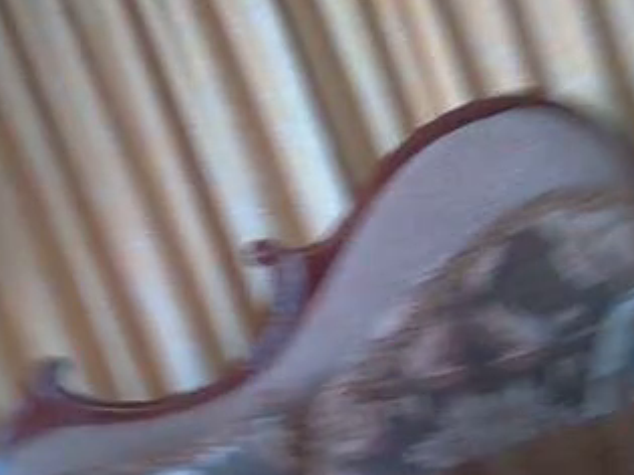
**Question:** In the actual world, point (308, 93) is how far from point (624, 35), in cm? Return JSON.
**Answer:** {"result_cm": 87.5}

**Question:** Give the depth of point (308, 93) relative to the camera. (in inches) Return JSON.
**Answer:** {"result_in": 87.8}

